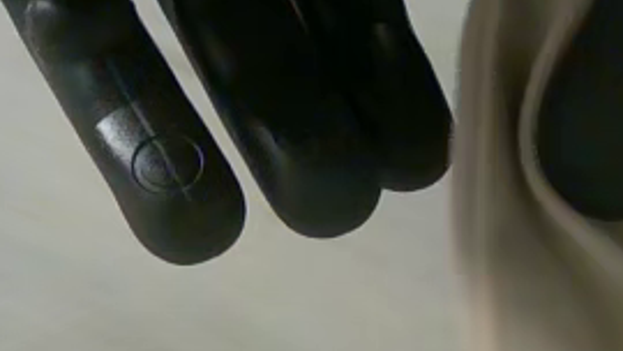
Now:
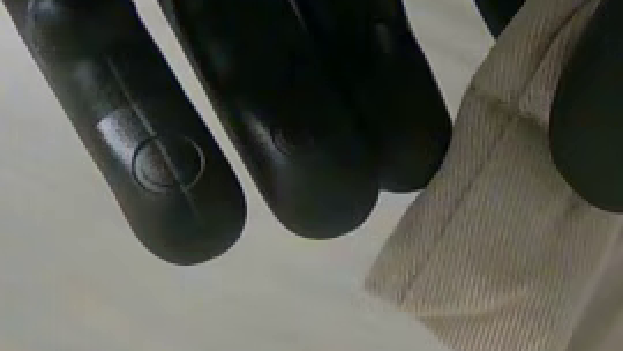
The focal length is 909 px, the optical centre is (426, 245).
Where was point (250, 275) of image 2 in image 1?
out of view
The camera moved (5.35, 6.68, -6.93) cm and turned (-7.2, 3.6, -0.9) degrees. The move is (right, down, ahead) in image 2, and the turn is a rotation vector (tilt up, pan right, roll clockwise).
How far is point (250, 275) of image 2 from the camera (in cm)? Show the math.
Match in image 1: out of view, so can't triangulate
Depth by eye ~ 63.4 cm
